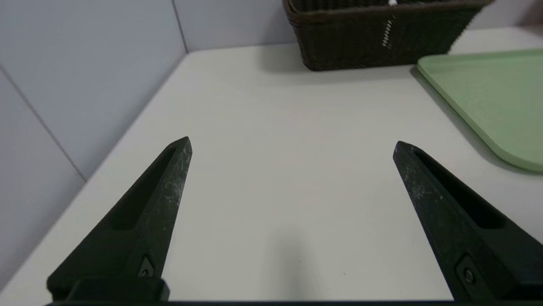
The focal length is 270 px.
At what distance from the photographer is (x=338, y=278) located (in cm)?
19.1

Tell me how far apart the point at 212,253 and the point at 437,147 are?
0.813 ft

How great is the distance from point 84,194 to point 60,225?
0.132 ft

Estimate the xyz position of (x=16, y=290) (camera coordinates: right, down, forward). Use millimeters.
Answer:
(-195, 103, 208)

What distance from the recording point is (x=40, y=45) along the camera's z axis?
0.263 meters

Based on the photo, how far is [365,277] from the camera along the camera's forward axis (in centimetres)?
19.0

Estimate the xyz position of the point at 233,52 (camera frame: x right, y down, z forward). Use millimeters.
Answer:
(-81, -217, 582)

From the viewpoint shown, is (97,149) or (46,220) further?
(97,149)

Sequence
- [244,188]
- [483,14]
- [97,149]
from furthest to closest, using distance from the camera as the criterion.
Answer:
1. [483,14]
2. [97,149]
3. [244,188]

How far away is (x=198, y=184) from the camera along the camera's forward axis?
0.918 feet

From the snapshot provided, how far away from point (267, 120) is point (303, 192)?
0.137 metres

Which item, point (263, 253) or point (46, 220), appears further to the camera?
point (46, 220)

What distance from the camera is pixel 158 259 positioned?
0.274ft

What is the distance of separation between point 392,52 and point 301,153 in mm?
262

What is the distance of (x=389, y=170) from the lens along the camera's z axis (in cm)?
26.7

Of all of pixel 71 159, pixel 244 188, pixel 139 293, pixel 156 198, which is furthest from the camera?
pixel 71 159

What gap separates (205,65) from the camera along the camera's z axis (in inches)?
21.26

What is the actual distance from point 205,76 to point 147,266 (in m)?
0.465

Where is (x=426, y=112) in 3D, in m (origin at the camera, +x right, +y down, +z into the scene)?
(0.193, -0.053, 0.338)

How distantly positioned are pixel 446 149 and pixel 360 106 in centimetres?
11.9

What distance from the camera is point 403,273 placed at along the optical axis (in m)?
0.189

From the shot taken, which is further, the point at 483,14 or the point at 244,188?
the point at 483,14

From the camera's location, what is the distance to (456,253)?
80 mm
